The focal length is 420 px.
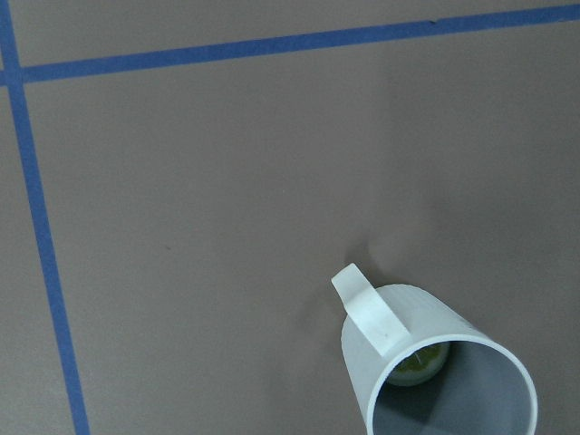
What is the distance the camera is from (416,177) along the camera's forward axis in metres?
0.28

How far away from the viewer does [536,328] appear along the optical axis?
0.30 m

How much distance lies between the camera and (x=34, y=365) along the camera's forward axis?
0.938ft

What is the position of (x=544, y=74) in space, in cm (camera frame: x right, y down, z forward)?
(16.7, -9.6, 27.6)

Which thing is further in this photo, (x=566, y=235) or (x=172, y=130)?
(x=566, y=235)

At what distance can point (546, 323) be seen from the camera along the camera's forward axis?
29.8cm

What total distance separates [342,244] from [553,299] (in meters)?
0.16

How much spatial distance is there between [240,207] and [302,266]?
0.189ft

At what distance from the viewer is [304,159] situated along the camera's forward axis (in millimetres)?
276

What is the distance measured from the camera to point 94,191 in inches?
10.74

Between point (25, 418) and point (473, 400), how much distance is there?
29.7 cm

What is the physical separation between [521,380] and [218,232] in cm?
19.3

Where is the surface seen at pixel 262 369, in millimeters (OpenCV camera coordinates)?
(-20, 104, 294)

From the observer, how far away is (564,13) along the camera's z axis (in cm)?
27.1

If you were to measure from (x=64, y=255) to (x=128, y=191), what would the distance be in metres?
0.06

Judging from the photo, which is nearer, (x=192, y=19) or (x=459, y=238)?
(x=192, y=19)

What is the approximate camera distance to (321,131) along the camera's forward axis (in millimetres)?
275

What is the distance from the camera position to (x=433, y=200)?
0.28 m

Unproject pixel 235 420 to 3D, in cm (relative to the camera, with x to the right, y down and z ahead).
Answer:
(-3.9, 14.1, 29.8)

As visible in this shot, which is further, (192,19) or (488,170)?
(488,170)

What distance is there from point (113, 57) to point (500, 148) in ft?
0.84
